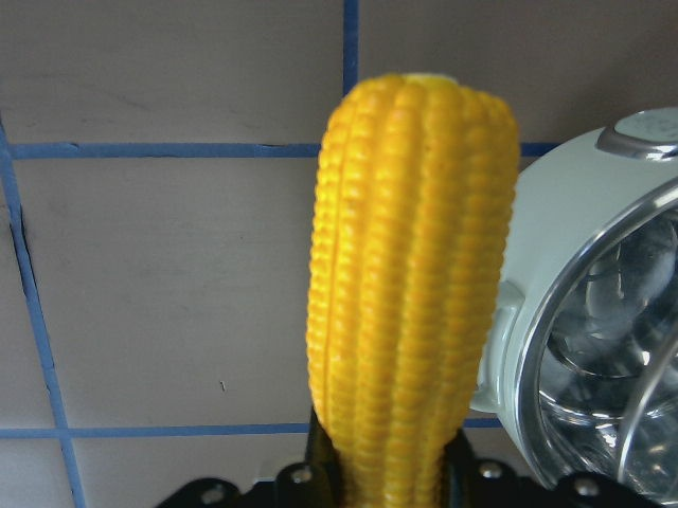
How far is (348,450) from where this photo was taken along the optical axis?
0.418 ft

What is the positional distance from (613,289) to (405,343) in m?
0.295

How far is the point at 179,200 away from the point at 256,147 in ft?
0.226

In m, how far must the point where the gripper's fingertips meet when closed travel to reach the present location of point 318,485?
0.054

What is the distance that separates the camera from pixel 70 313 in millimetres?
380

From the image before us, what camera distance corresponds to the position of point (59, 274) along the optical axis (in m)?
0.369

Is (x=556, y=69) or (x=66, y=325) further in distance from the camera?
(x=66, y=325)

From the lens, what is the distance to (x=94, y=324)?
0.384 metres

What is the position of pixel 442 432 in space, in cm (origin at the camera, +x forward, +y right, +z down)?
(12.6, 2.5, 4.6)

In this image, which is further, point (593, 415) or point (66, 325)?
point (66, 325)

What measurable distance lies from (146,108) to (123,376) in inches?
8.51

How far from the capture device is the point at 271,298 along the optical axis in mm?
383

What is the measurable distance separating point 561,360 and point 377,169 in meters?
0.317

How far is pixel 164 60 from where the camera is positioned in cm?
32.2

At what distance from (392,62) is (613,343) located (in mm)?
259

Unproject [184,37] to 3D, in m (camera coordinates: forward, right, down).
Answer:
(0.318, -0.103, -0.140)

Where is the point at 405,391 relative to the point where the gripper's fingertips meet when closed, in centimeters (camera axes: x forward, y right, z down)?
(-4.3, 0.3, -2.5)

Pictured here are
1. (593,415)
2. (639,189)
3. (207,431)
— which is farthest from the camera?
(207,431)

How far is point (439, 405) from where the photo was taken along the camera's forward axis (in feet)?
0.400

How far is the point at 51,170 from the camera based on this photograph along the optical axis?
0.343 m

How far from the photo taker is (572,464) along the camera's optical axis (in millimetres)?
302

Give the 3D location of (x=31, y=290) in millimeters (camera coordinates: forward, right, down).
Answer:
(372, -238, 29)

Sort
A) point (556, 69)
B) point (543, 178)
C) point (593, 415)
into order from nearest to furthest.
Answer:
point (543, 178)
point (556, 69)
point (593, 415)

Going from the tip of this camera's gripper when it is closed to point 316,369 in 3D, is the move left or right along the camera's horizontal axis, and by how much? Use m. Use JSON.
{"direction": "left", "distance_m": 0.019}

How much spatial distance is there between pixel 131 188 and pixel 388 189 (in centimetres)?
29.5

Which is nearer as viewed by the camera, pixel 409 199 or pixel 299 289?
pixel 409 199

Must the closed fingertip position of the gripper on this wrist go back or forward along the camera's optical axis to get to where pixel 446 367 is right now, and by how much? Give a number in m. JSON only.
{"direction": "back", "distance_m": 0.043}
